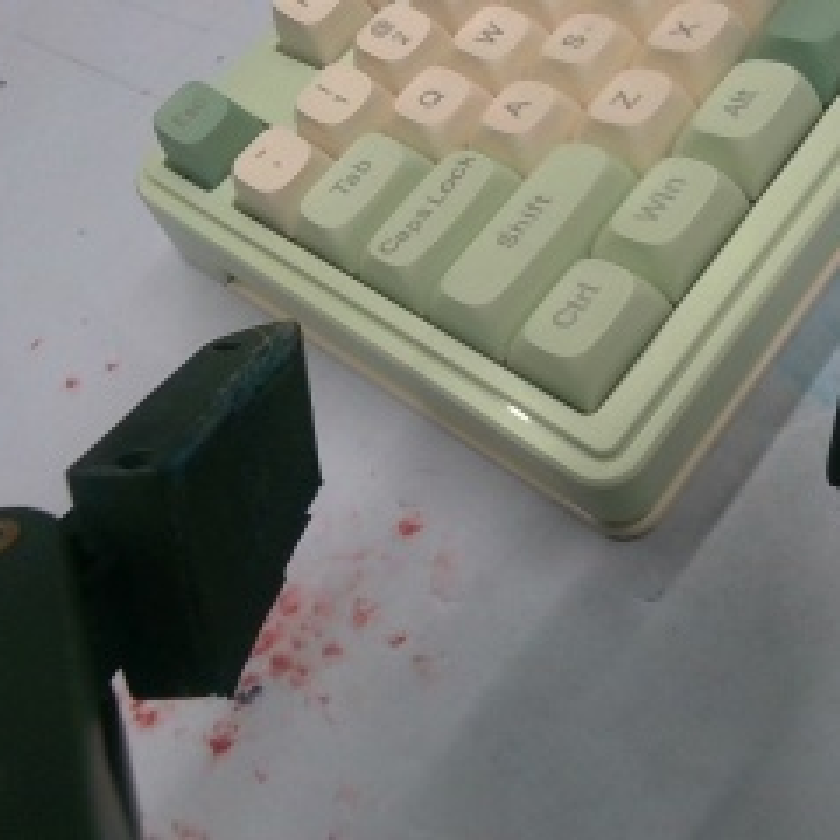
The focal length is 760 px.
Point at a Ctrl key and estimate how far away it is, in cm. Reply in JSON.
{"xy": [582, 337], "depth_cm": 11.6}
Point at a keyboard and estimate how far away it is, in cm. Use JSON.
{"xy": [544, 194], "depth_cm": 13.1}
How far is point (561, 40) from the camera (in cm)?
14.6
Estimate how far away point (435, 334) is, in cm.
13.1
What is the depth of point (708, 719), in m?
0.113
